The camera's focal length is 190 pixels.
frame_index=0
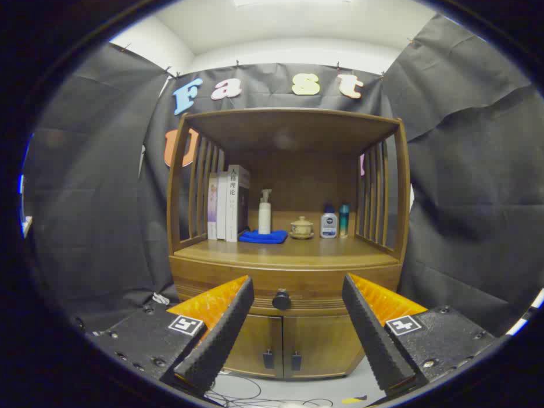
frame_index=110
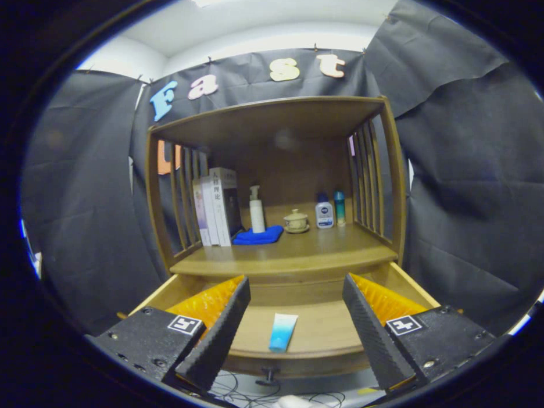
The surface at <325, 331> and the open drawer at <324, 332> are 6 mm apart.
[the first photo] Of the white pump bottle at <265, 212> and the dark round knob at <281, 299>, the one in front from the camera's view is the dark round knob.
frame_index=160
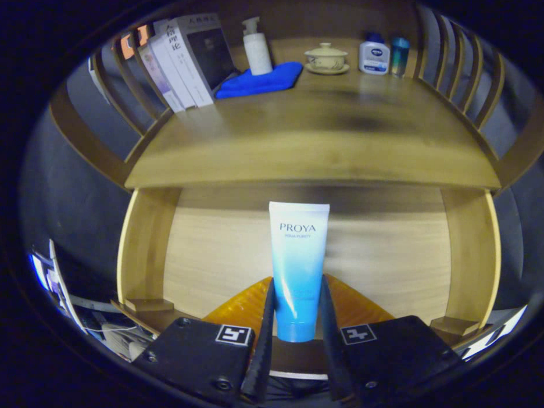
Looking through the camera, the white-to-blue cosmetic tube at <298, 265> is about 119 mm away.
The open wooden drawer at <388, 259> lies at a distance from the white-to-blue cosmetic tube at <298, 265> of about 175 mm.
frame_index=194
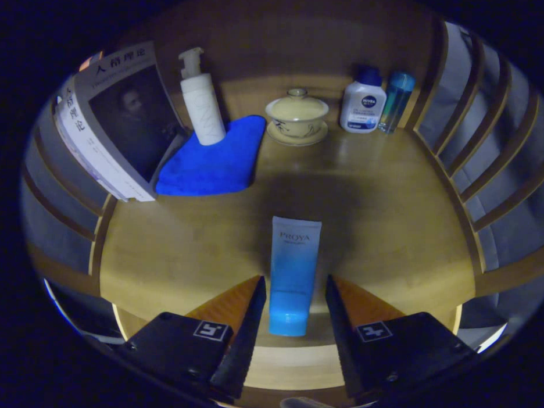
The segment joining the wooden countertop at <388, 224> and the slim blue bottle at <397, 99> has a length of 220 mm.
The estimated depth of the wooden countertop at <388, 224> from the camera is 183 mm.
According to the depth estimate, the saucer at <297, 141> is 243 mm from the camera.
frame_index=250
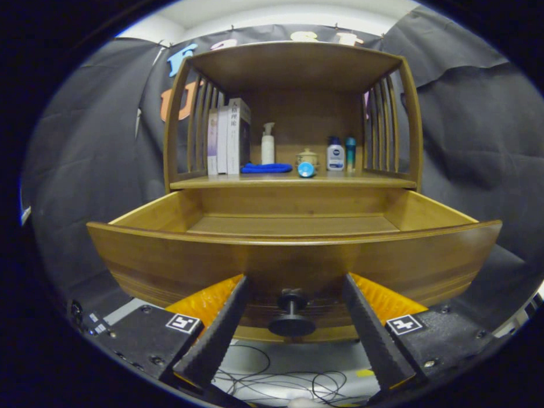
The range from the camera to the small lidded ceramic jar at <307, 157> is 582 mm.
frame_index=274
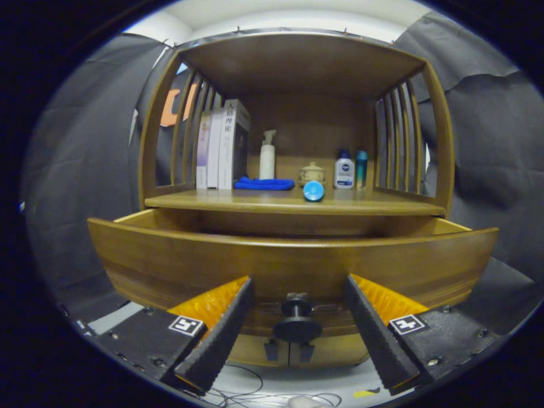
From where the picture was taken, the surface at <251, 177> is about 586 mm away.
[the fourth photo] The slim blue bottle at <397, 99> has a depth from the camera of 193 mm.
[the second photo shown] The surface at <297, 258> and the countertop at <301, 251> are 50 mm apart.
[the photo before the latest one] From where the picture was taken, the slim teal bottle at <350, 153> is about 606 mm away.
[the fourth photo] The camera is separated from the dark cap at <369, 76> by 167 mm.
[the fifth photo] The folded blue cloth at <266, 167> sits 539 mm from the camera.
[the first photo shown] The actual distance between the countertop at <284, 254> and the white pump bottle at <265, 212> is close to 250 mm.
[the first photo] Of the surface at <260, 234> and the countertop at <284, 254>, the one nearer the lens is the countertop at <284, 254>.
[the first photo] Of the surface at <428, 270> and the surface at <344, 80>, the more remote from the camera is the surface at <344, 80>.
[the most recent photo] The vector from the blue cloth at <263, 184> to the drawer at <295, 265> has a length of 334 mm.
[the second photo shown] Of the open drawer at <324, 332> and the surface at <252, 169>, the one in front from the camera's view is the open drawer at <324, 332>.
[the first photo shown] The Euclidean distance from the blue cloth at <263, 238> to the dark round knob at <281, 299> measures 292 mm.
